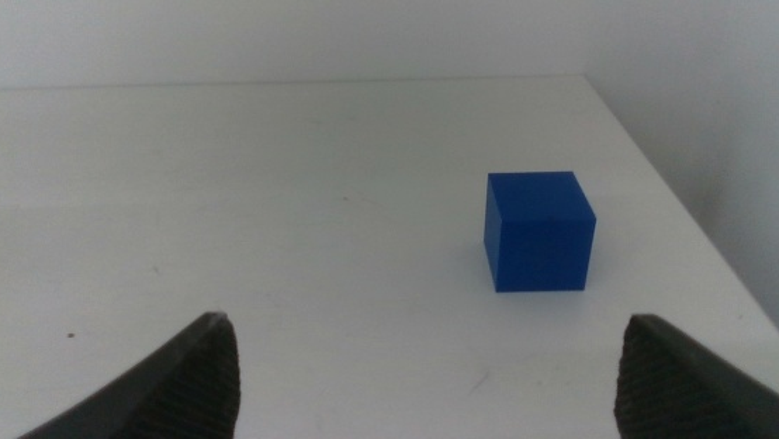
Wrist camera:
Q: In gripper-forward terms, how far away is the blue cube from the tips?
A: About 216 mm.
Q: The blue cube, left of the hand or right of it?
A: Right.
